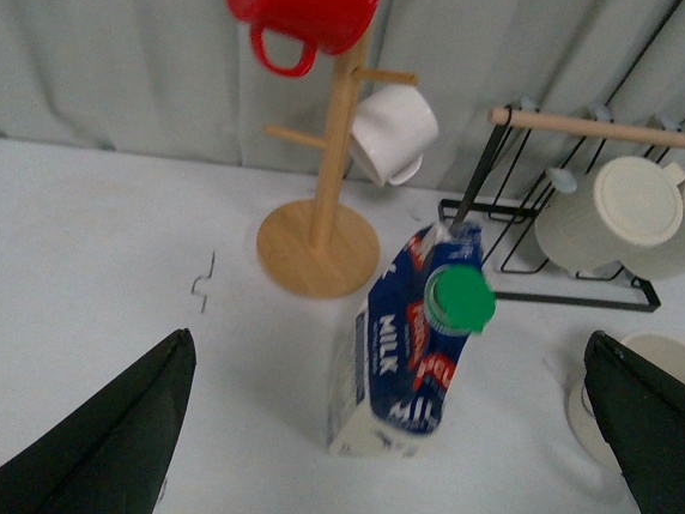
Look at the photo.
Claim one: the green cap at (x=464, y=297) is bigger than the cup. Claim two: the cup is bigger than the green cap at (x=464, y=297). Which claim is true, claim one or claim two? claim two
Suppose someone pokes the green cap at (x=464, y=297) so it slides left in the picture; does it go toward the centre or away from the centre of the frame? toward the centre
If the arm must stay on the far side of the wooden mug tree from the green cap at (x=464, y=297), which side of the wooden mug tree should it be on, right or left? left
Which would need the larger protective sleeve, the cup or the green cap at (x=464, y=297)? the cup
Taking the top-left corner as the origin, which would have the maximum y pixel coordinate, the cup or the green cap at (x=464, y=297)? the green cap
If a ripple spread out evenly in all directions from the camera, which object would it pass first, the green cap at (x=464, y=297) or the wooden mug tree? the green cap
